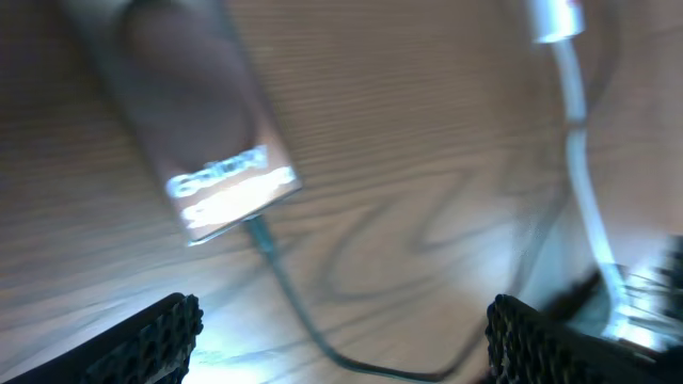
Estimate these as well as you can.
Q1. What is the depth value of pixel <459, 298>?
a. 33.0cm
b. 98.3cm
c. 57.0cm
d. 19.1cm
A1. a

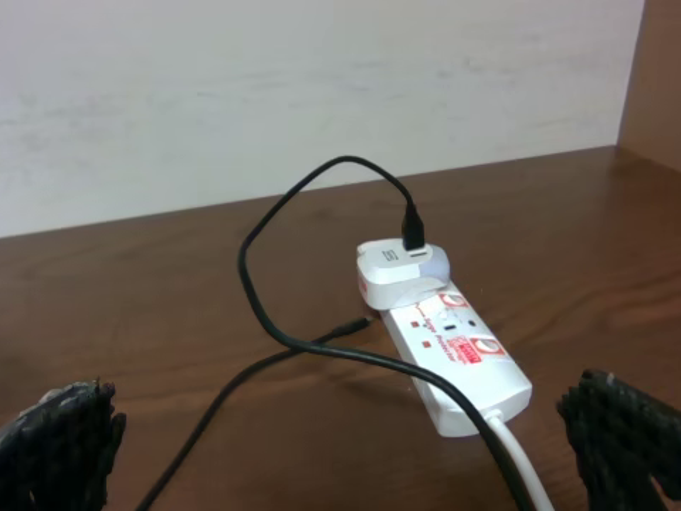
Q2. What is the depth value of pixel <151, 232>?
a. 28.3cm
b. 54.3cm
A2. b

